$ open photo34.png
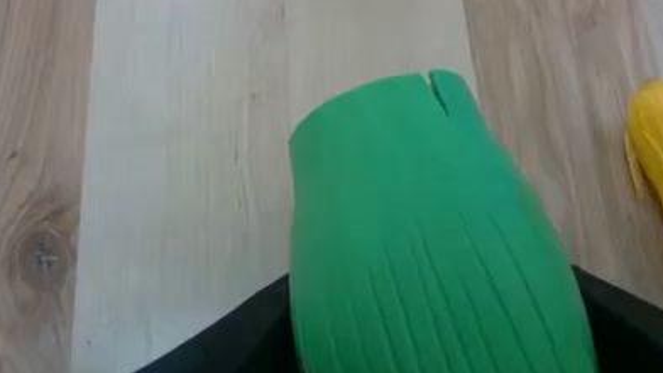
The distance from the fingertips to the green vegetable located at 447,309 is 1.5 in.
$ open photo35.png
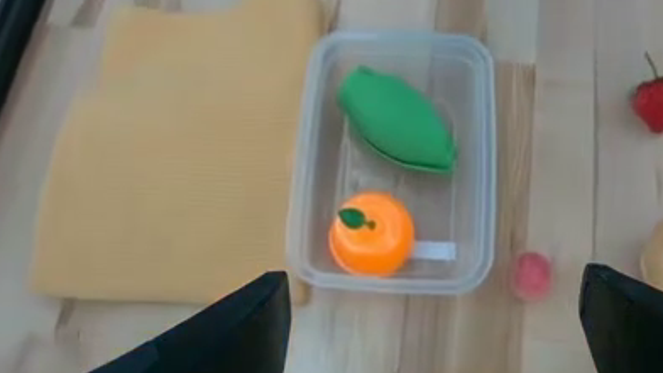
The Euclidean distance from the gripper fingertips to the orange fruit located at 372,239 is 8.6 in.
